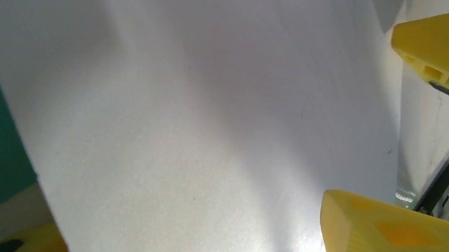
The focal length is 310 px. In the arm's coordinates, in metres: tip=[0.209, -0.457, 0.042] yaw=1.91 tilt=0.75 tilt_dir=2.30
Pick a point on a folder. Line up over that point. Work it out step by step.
Folder: pixel (1, 147)
Going straight down, the gripper lands at: (200, 180)
Error right in the image ~ -0.055 m
Error up in the image ~ 0.027 m
Image right, in the arm's axes = (cos(yaw), sin(yaw)) = (cos(1.91), sin(1.91)) = (-0.333, 0.943)
Image up, in the arm's axes = (-sin(yaw), cos(yaw)) = (-0.943, -0.333)
Move = error right * image right + error up * image up = -0.055 * (-0.333, 0.943) + 0.027 * (-0.943, -0.333) = (-0.007, -0.061) m
New position = tip + move = (0.209, -0.457) + (-0.007, -0.061) = (0.202, -0.518) m
Distance to move = sqrt((-0.007)**2 + (-0.061)**2) = 0.061 m
Lined up to begin with (within 0.02 m)? 0.061 >= 0.02, so no
